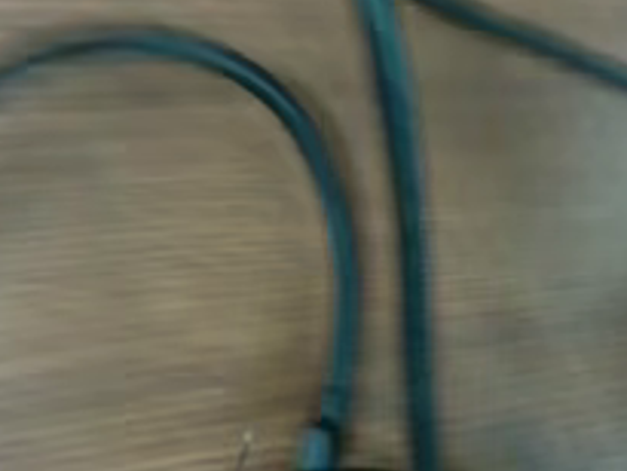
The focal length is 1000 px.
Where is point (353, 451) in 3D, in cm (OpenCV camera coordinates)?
(1.0, 4.9, 22.9)

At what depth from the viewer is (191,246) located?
21.9 cm

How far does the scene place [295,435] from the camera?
0.739 ft

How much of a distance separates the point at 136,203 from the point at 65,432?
0.05m

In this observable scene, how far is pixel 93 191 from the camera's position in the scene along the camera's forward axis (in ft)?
0.70

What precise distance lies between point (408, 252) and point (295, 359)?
0.117ft

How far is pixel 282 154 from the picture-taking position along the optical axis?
224mm

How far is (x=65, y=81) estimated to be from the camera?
0.21 m

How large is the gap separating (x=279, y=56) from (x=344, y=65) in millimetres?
15

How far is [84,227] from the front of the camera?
213 millimetres

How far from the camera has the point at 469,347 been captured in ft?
0.78

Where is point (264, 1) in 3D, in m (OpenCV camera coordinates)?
(-0.010, -0.051, 0.223)

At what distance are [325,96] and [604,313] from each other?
9.0cm

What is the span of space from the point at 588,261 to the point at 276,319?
8.1 centimetres

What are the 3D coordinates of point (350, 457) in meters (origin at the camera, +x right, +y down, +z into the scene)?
(0.009, 0.050, 0.229)

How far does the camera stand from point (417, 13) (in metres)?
0.23

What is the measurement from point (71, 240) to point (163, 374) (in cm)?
3.3

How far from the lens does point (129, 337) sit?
216 millimetres
